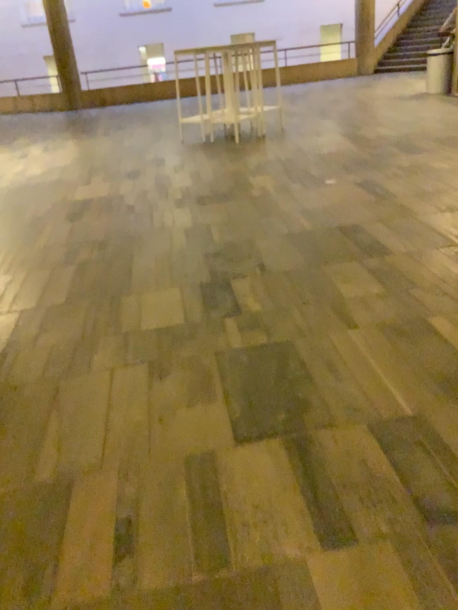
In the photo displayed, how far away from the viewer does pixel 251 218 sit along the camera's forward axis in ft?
13.0

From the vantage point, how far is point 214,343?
92.9 inches

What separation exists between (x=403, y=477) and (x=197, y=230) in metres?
2.60

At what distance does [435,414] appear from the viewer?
5.84ft

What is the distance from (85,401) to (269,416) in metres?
0.72

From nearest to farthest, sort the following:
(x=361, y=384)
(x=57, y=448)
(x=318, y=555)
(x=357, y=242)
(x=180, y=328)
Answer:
1. (x=318, y=555)
2. (x=57, y=448)
3. (x=361, y=384)
4. (x=180, y=328)
5. (x=357, y=242)

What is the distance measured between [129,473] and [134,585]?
1.32 feet

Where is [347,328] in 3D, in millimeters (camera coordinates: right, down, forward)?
(526, 104, 2345)

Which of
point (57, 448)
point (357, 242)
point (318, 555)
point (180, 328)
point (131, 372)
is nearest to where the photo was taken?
point (318, 555)

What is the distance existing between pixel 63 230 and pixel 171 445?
2.77 m

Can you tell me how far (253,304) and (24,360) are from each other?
1.12 m

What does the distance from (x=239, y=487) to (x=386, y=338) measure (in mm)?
1005

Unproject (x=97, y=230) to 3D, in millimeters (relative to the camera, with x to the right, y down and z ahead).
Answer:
(-1004, -569, 3998)

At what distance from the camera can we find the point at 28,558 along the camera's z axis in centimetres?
142

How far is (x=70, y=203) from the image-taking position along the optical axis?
15.8 ft

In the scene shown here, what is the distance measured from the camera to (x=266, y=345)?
2289 millimetres

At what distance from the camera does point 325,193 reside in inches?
171

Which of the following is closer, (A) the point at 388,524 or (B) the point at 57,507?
(A) the point at 388,524

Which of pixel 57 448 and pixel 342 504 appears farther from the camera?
pixel 57 448

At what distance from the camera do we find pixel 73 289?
303 cm

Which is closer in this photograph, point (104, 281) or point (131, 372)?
point (131, 372)

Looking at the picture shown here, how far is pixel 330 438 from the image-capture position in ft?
5.64

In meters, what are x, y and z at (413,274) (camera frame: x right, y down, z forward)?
(0.97, -0.16, 2.76)
